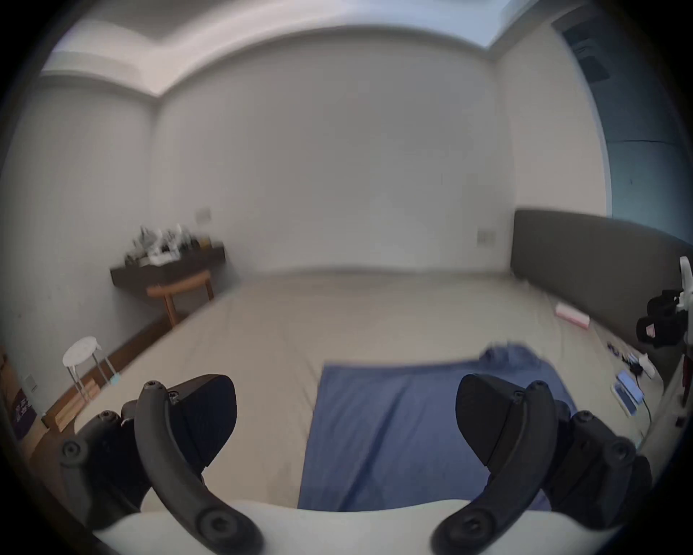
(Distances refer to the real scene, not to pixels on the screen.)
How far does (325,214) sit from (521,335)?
145.4 centimetres

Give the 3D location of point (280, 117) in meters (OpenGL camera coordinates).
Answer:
(-0.549, 1.332, -1.307)

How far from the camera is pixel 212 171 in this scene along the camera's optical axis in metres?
1.492

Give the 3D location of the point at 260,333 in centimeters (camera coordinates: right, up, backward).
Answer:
(-33.9, -21.6, -73.9)

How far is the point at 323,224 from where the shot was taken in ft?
5.093

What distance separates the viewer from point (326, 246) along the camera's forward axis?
1601 mm

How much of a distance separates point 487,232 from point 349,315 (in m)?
1.385

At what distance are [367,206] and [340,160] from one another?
0.416 meters

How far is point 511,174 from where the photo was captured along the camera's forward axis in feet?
4.048

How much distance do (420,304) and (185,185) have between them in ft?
7.833

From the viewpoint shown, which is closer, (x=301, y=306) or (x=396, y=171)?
(x=301, y=306)

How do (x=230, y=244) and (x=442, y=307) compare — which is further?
(x=230, y=244)

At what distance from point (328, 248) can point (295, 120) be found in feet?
3.667

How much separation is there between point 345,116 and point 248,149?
0.858 meters

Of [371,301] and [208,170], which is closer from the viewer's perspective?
[371,301]

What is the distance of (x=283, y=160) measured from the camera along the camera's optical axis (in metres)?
1.426

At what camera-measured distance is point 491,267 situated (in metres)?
1.494

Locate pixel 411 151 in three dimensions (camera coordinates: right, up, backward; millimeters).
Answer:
(488, 954, -1315)

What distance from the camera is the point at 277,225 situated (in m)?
1.592

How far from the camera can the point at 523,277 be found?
121.9cm

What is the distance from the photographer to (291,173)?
4.771 ft
